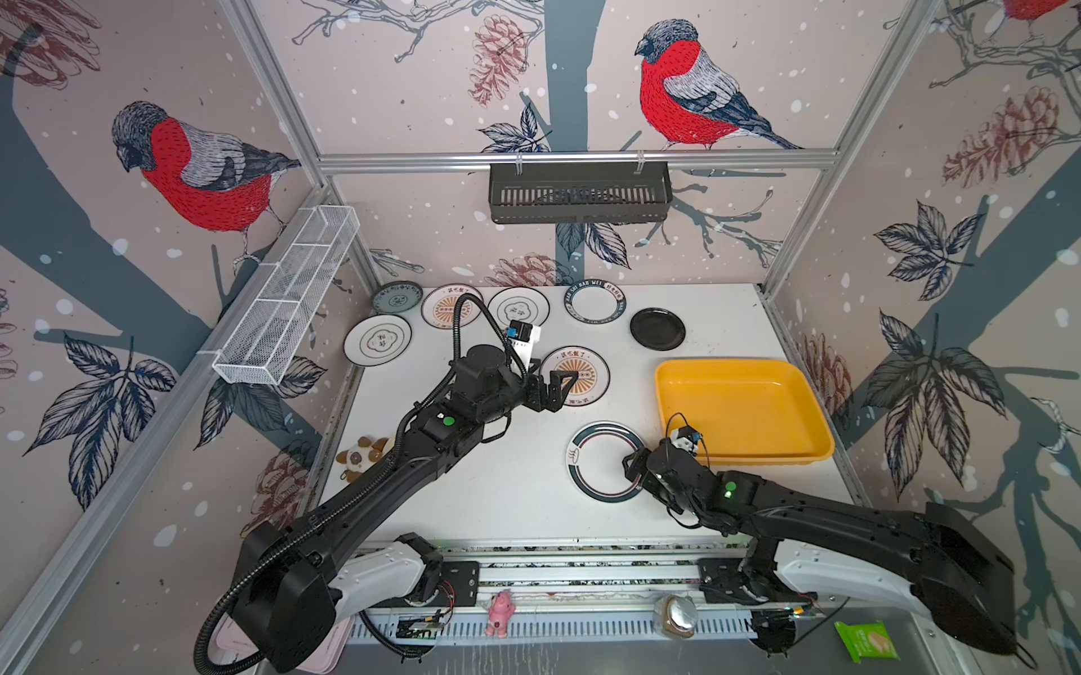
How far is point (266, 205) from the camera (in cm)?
81.6
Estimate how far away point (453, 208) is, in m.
1.060
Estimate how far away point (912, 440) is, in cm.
76.3
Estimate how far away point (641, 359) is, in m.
1.065
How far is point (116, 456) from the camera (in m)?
0.533
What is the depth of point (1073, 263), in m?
0.516
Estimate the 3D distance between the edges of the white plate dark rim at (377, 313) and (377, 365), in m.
0.163
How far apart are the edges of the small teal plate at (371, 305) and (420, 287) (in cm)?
14.6
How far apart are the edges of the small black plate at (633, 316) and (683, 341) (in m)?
0.149
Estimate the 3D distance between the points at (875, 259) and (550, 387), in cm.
69.5
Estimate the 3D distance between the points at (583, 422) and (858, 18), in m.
0.954
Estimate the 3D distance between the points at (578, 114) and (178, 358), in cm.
86.0
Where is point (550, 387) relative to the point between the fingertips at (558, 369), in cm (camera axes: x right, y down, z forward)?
-1.3, 1.9, -9.7
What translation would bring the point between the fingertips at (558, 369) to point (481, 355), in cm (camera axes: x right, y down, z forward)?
-11.4, -3.8, -16.9
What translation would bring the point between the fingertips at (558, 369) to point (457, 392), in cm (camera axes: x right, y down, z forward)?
-14.7, 1.5, -17.4
